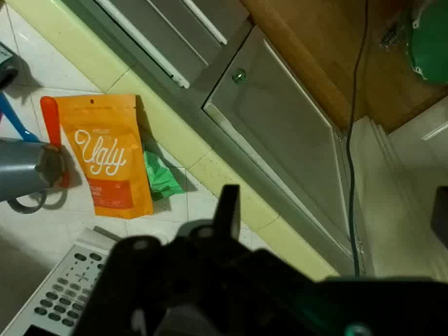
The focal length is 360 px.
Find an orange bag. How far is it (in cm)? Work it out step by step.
Location: (99, 116)
Edge pixels: (94, 95), (113, 216)
Apparent size = √((113 - 94)² + (216 - 95)²) = 122 px
Physical size ≈ 17.6 cm
Depth = focal length · physical size / apparent size = 360 · 17.6 / 122 = 51.9 cm
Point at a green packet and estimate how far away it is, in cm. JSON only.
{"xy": [164, 185], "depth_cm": 51.3}
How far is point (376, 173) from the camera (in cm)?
115.5
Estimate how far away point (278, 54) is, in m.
1.274
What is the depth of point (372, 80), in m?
1.341
